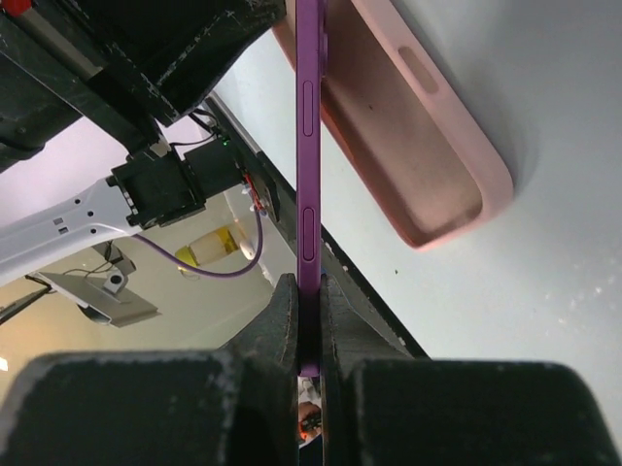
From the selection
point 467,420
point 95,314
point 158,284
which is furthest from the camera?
point 158,284

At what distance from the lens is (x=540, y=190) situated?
113 millimetres

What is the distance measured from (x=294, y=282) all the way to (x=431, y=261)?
0.094m

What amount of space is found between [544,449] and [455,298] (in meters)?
0.168

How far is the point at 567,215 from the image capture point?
0.108 m

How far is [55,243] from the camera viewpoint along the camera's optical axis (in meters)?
0.385

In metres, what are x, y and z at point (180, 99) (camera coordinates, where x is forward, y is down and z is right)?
(0.190, -0.069, -0.068)

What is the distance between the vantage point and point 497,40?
102mm

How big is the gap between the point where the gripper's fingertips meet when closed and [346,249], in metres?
0.160

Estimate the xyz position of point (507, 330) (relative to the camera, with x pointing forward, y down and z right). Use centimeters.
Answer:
(16.1, 4.0, 8.2)

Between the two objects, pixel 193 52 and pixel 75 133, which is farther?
pixel 75 133

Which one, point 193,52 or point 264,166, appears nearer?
point 193,52

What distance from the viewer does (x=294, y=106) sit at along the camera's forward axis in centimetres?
26.3

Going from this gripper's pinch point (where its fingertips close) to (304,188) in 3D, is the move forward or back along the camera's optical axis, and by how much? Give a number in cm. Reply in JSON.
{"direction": "back", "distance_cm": 2.7}

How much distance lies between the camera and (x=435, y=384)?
0.106 feet

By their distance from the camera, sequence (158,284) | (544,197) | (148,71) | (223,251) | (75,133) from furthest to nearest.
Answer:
(158,284), (223,251), (75,133), (148,71), (544,197)

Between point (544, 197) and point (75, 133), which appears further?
point (75, 133)

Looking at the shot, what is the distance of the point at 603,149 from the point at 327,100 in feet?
0.444

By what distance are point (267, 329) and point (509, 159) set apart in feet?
0.296

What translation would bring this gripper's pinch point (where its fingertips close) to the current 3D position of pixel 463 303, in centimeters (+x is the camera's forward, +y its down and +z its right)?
(3.4, 1.6, 7.3)

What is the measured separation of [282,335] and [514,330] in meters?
0.117

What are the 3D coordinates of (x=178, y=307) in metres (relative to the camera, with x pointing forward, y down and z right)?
(1.439, 0.271, -0.521)

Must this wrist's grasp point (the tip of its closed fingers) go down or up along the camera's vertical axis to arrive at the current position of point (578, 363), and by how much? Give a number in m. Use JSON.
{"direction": "down", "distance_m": 0.028}

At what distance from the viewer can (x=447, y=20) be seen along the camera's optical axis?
0.114 meters

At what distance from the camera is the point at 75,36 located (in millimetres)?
131

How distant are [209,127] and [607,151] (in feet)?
1.614

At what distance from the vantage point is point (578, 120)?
0.304 feet
